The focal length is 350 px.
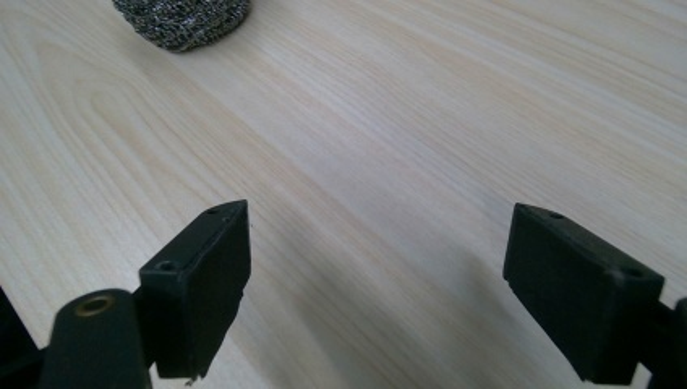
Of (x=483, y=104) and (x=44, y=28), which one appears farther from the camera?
(x=44, y=28)

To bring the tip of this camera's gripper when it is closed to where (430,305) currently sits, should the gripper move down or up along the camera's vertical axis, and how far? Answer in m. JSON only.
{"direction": "down", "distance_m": 0.030}

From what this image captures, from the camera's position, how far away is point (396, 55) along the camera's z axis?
0.15 meters

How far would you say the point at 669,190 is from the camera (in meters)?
0.12

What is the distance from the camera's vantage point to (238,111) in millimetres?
151

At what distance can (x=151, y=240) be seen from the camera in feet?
0.44

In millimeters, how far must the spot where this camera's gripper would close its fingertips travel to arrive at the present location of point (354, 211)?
17

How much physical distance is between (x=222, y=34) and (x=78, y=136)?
79 mm

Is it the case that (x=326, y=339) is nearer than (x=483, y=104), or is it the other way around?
(x=326, y=339)

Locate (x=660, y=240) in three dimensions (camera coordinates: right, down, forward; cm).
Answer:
(10.2, 1.5, 11.2)

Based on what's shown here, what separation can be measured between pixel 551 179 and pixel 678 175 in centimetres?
4.0

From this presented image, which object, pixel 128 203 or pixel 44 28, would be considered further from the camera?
pixel 44 28

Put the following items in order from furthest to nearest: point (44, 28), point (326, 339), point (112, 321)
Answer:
point (44, 28) > point (326, 339) > point (112, 321)

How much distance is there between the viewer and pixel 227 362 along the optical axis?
11.4 cm

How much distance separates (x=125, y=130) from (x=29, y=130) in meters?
0.05

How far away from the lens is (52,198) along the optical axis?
0.14 metres

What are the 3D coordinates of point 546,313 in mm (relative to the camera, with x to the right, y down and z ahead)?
(45, 26, 76)

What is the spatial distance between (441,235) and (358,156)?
0.04 metres

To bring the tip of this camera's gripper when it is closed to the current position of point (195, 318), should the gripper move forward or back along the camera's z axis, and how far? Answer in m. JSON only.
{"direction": "back", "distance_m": 0.049}

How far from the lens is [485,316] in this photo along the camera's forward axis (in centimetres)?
11.1

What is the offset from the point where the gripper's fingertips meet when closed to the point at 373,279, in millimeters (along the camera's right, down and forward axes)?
(1, 22, 7)

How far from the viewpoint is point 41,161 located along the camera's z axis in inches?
5.99

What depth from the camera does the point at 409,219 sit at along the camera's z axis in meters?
0.12

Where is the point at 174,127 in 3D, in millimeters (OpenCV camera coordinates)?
(-73, -29, 151)

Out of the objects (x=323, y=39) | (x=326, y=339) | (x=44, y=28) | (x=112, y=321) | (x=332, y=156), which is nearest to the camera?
(x=112, y=321)

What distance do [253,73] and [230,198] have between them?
59 mm

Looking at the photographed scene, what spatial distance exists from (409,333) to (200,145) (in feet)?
0.36
